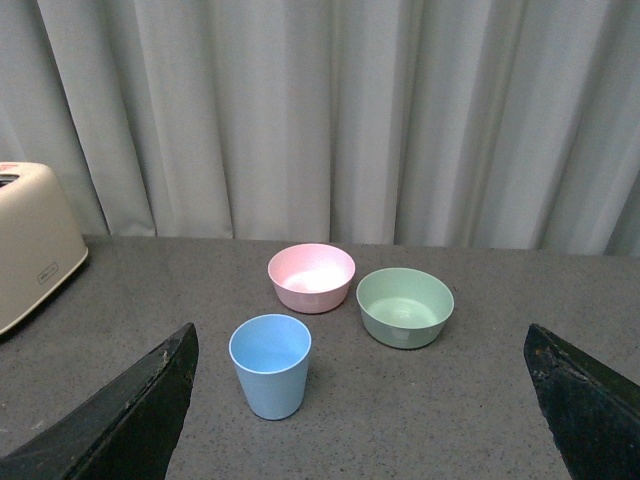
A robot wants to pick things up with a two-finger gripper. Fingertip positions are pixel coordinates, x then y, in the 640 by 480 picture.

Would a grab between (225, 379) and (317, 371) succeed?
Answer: Yes

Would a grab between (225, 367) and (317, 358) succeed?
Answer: Yes

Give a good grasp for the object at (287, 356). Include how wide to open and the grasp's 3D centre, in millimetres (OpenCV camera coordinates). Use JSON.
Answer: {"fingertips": [[225, 369], [317, 358]], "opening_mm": 90, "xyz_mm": [-47, 116, 388]}

